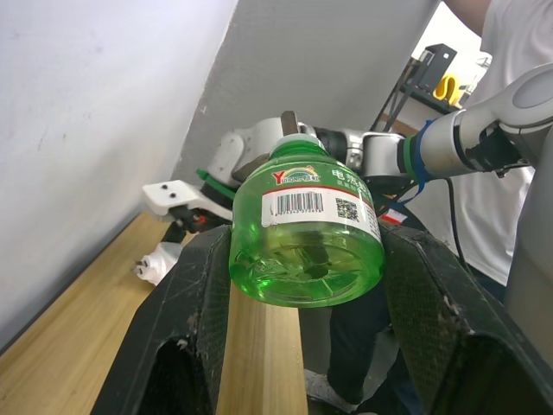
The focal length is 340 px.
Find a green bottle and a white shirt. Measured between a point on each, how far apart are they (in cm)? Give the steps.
Green bottle: pixel (306, 246), depth ≈ 8.5 cm
White shirt: pixel (517, 35), depth ≈ 70.6 cm
Difference across the image ≈ 63.0 cm
Depth difference = 70.6 - 8.5 = 62.1 cm
Straight-line distance = √(difference across the image² + depth difference²) = √(63.0² + 62.1²) = 88.5 cm
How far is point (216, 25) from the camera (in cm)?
55.9
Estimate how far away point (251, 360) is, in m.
0.376
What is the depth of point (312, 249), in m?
0.086
